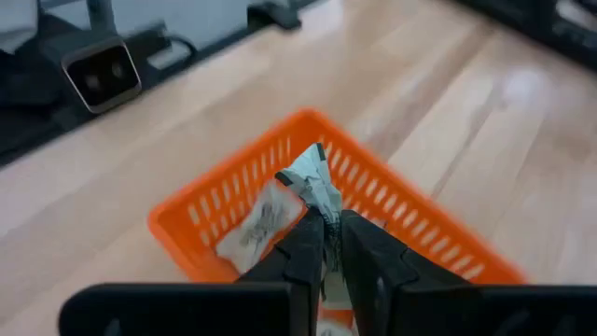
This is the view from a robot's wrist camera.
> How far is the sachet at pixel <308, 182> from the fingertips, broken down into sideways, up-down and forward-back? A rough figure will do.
left: 7 millimeters, up: 13 millimeters and forward: 7 millimeters
